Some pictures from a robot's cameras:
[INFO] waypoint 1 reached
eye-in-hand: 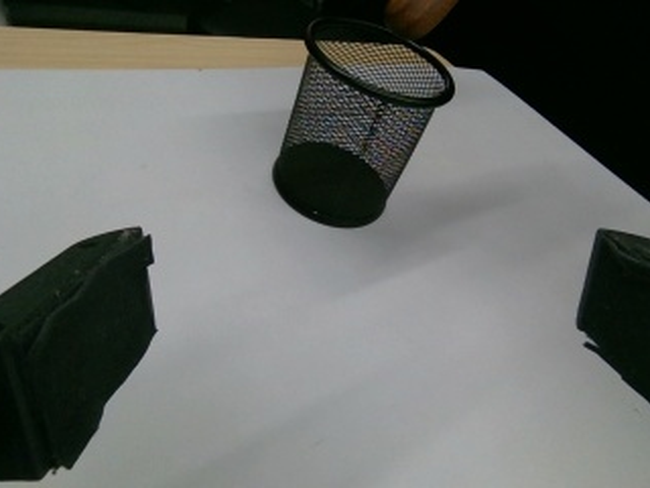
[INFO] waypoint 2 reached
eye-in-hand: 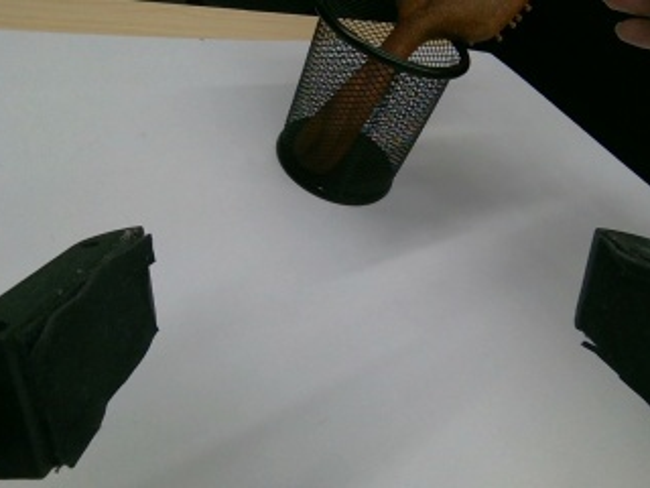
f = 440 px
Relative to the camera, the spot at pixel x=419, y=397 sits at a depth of 20.5 cm.
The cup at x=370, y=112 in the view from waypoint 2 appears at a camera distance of 22.9 cm.
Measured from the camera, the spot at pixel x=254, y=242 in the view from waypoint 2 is 23.3 cm away.
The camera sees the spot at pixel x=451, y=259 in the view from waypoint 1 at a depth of 30.1 cm.
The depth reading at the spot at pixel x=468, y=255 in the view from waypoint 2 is 28.6 cm.
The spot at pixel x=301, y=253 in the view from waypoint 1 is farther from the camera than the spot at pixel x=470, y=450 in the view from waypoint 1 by 5.3 cm.
